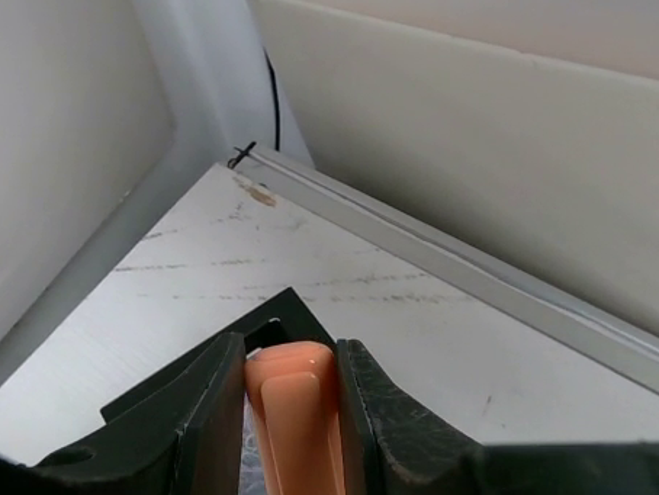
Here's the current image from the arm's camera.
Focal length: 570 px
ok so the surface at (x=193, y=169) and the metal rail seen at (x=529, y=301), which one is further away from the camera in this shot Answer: The more distant is the surface at (x=193, y=169).
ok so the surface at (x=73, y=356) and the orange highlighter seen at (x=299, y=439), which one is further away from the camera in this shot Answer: The more distant is the surface at (x=73, y=356).
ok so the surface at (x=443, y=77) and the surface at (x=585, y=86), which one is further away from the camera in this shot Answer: The more distant is the surface at (x=443, y=77).
